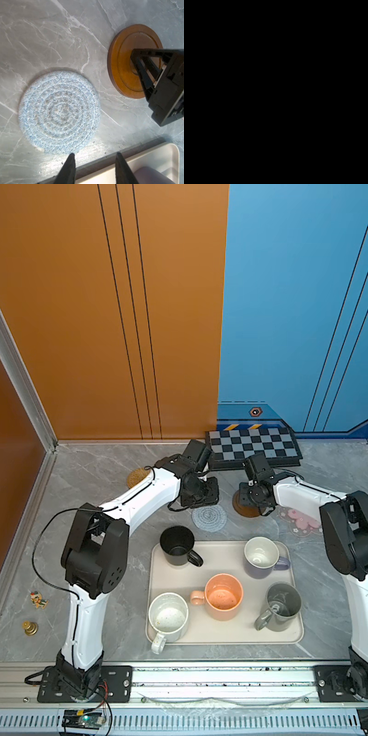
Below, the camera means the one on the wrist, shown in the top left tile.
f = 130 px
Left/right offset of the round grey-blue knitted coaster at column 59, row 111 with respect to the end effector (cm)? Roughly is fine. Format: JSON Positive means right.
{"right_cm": -5}
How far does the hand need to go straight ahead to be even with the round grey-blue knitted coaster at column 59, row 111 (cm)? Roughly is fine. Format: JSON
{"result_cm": 8}
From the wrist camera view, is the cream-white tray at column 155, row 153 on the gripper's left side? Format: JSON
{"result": false}
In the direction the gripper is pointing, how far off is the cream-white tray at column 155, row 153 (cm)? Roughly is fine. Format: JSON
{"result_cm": 11}
